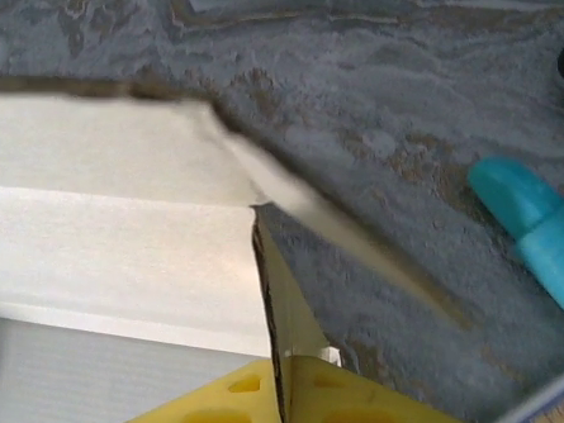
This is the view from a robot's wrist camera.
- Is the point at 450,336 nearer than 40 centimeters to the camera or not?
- Yep.
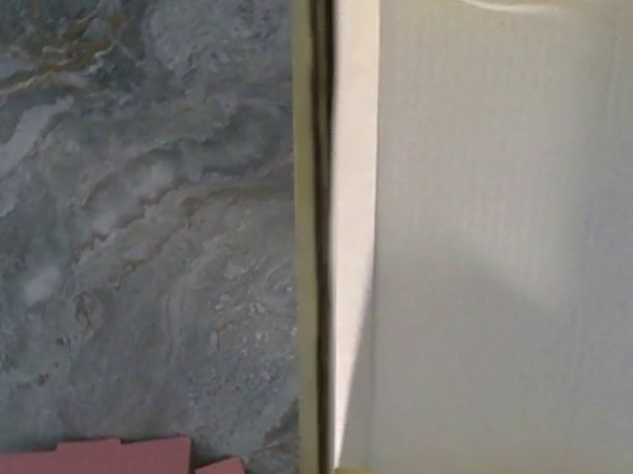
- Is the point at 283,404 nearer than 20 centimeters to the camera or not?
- Nope.
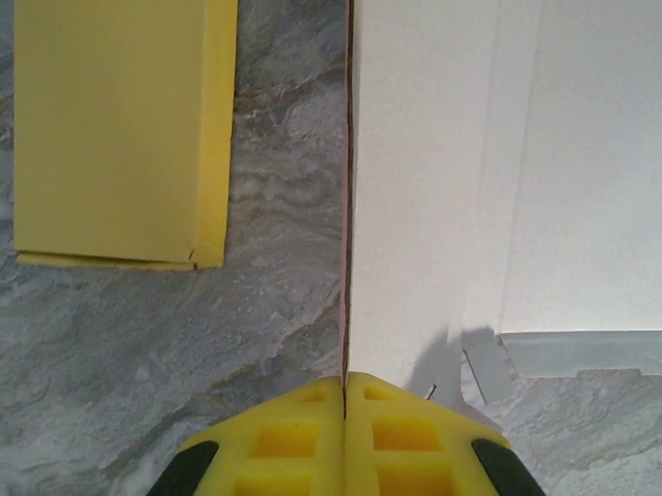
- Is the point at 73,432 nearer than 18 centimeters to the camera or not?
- Nope.
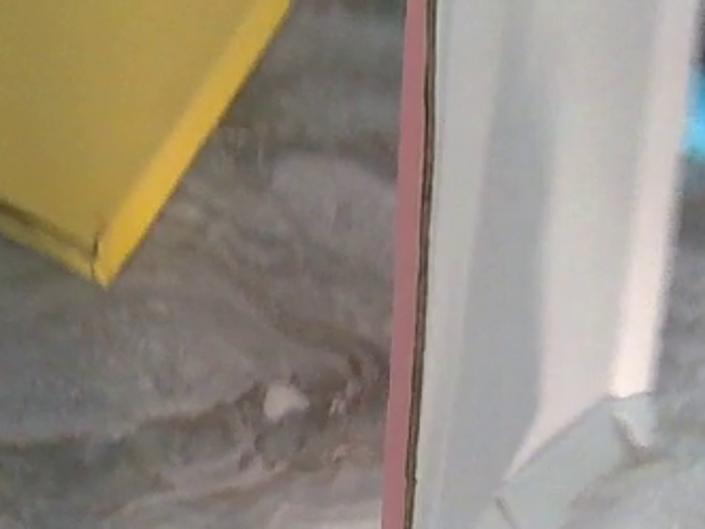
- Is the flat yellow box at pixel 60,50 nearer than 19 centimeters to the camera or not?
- Nope.
